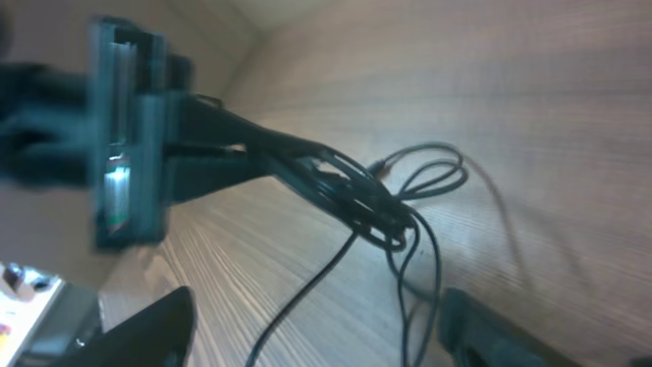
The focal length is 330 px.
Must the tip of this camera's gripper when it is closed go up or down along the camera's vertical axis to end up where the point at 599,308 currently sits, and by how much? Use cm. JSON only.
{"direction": "down", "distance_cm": 3.7}

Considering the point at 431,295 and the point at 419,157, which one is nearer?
the point at 431,295

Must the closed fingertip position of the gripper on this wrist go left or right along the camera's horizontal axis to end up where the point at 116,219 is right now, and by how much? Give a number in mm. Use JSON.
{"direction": "left", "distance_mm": 87}

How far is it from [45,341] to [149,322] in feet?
8.078

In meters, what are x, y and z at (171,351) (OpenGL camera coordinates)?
(-0.037, -0.042, -0.081)

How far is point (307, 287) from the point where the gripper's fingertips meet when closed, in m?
0.262

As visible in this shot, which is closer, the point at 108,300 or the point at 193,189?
the point at 193,189

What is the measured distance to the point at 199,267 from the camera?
0.516 metres

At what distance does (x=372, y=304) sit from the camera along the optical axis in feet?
0.932

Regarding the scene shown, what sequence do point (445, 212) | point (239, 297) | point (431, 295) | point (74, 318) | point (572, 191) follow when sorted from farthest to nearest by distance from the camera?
point (74, 318)
point (239, 297)
point (445, 212)
point (431, 295)
point (572, 191)

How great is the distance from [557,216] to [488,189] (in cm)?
5.3

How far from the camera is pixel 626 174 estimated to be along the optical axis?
0.680 feet

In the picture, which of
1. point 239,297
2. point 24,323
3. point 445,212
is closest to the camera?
point 445,212

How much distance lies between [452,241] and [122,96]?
24.1cm

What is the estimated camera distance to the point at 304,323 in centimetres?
32.5

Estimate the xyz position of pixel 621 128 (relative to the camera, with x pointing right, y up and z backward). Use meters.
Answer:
(0.202, 0.036, -0.221)

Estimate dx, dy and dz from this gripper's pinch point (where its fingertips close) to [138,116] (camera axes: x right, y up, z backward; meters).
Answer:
(-0.076, 0.062, -0.040)

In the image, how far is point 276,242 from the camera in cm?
41.4

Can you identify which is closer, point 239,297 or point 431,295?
point 431,295

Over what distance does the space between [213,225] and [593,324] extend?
0.496 metres

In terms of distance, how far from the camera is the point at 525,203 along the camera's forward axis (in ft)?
0.787

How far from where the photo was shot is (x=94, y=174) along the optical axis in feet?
0.446

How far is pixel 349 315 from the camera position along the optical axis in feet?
0.965

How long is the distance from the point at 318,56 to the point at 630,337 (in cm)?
53.9

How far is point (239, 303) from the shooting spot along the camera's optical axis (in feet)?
1.336

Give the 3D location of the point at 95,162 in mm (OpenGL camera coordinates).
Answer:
(-94, 8, -135)

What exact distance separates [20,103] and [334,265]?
0.268 m
